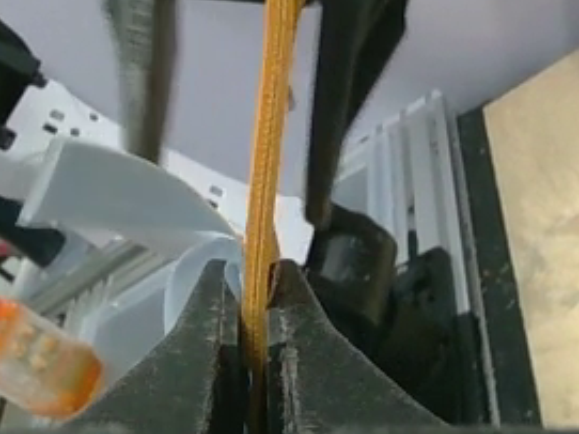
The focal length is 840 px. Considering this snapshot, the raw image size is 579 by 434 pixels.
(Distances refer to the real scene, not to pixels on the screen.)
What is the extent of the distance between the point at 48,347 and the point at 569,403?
0.569 meters

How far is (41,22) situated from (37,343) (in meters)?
0.337

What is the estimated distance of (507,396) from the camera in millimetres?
558

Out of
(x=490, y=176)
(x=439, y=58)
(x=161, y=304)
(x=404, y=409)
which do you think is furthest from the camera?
(x=161, y=304)

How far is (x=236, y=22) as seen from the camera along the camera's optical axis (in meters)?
0.759

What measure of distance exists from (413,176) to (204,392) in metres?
0.689

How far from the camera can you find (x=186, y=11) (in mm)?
757

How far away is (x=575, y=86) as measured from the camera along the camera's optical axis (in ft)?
2.240

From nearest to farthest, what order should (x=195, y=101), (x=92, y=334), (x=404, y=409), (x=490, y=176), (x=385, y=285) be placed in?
(x=404, y=409) < (x=385, y=285) < (x=490, y=176) < (x=195, y=101) < (x=92, y=334)

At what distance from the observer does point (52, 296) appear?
1.270 m

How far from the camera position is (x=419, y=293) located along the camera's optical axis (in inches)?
25.69

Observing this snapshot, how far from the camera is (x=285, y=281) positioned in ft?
0.418

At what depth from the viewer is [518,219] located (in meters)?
0.644

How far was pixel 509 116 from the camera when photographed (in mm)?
725

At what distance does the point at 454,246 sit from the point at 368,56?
1.562 ft

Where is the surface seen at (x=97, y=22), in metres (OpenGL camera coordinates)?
(-0.180, 0.182, -0.771)

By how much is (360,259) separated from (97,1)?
387 mm

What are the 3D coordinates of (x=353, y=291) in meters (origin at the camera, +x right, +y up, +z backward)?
(0.039, -0.046, -0.520)

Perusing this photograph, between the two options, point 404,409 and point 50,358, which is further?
point 50,358

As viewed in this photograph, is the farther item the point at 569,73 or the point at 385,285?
the point at 569,73

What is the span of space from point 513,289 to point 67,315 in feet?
2.371

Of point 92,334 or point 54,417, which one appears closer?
point 54,417

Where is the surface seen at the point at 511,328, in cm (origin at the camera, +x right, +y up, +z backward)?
(15.3, -7.7, -59.0)
